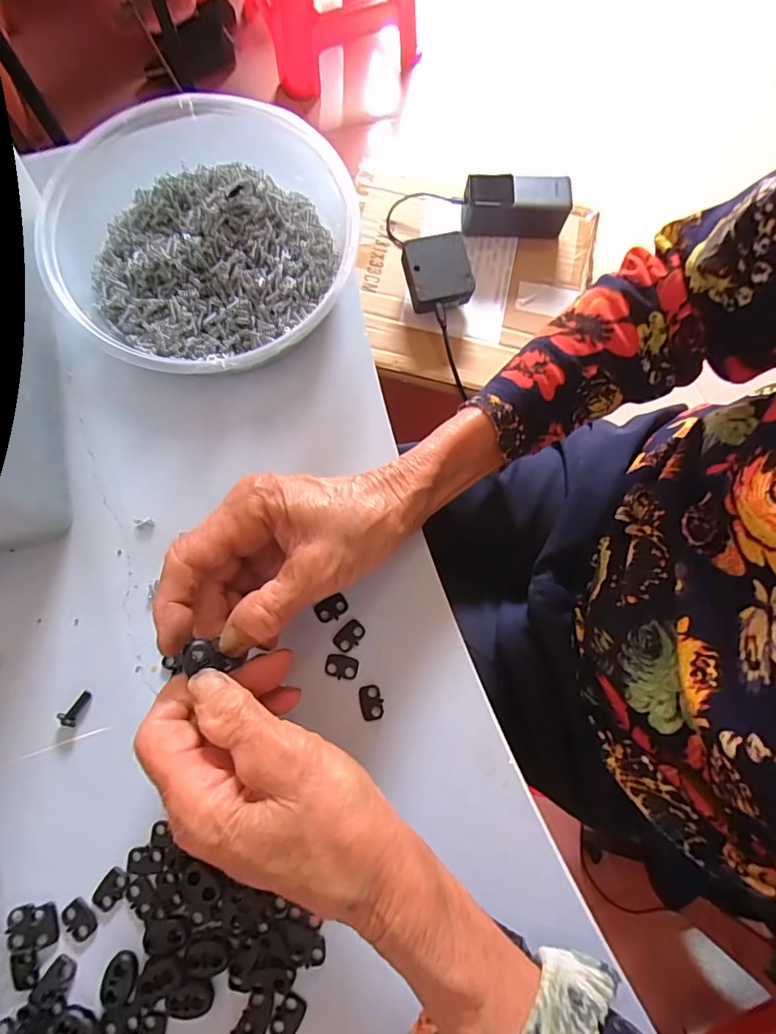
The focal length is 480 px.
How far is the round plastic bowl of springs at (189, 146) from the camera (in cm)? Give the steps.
Opposite edges: (34, 233), (359, 233)
Actual size ≈ 21.1 cm
Apparent size = 359 - 34 = 325 px
Depth = focal length · actual size / apparent size = 480 · 21.1 / 325 = 31.2 cm
